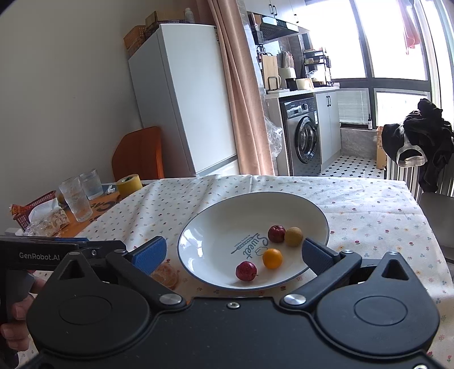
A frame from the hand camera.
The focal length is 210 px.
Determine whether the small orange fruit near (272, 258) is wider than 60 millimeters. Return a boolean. False
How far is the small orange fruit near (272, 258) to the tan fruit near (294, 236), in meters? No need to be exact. Around 0.05 meters.
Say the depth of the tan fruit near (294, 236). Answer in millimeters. Around 271 millimeters.
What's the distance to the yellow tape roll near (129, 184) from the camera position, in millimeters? Around 591 millimeters.
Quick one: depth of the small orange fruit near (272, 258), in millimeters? Around 242 millimeters.
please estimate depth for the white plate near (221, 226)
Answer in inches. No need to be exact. Around 14 inches.
